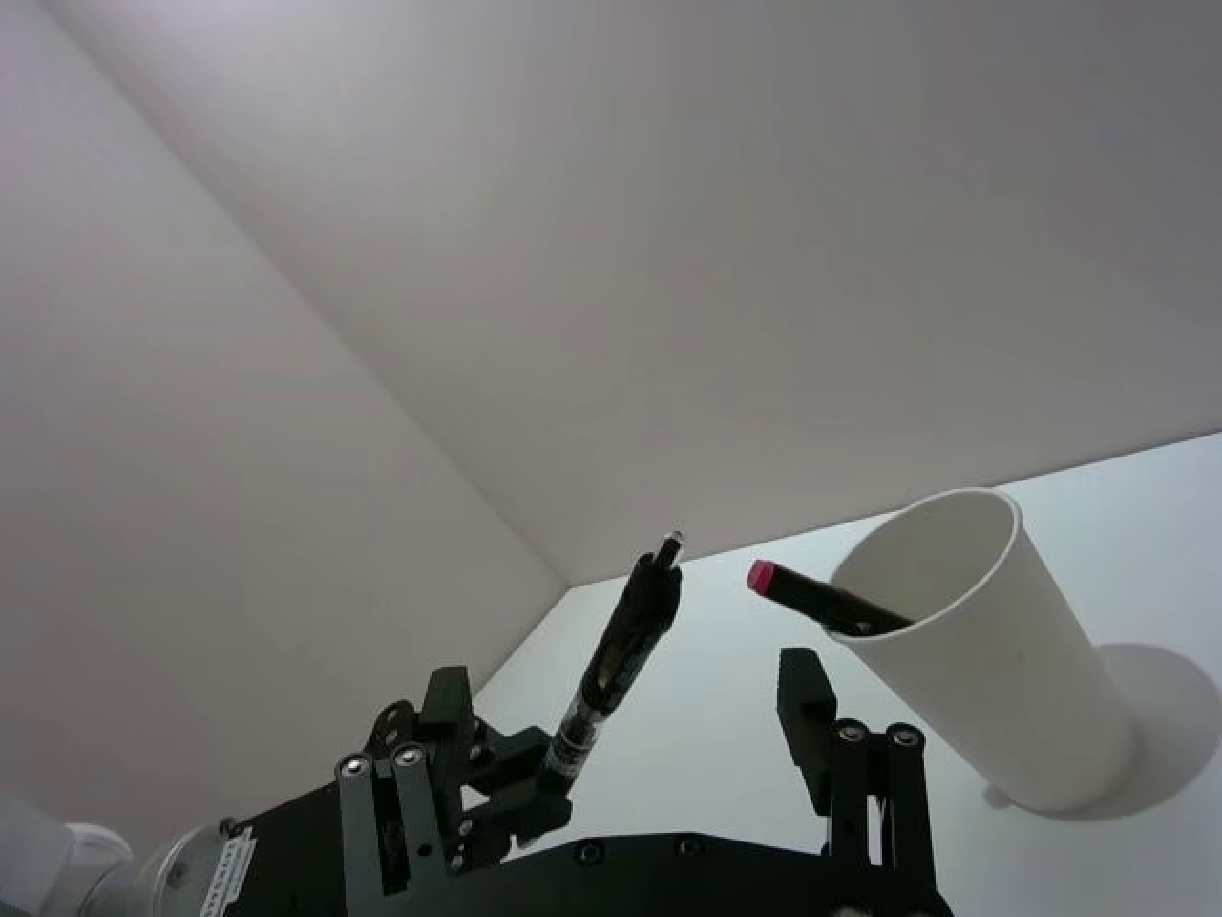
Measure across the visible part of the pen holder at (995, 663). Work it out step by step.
Actual size ≈ 7.1 cm
Edge pixels: (911, 704), (1073, 615)
Size in pixels = √((1073 - 911)² + (704 - 615)²) = 185 px
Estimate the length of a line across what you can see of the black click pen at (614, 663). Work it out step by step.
Actual size ≈ 1.3 cm
Edge pixels: (594, 654), (636, 674)
Size in pixels = √((636 - 594)² + (674 - 654)²) = 47 px
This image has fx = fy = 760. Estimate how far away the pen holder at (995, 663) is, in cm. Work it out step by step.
Distance from the camera = focal length · actual size / size in pixels = 760 · 7.1 / 185 = 29.2 cm
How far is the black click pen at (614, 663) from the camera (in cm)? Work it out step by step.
Distance from the camera = focal length · actual size / size in pixels = 760 · 1.3 / 47 = 21.0 cm
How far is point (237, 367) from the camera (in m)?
0.815
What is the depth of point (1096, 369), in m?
0.431
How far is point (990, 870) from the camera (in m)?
0.308
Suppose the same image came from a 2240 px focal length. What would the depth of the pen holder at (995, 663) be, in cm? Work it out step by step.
Distance from the camera = focal length · actual size / size in pixels = 2240 · 7.1 / 185 = 86.0 cm
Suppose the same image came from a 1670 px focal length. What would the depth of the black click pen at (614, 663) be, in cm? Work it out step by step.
Distance from the camera = focal length · actual size / size in pixels = 1670 · 1.3 / 47 = 46.2 cm
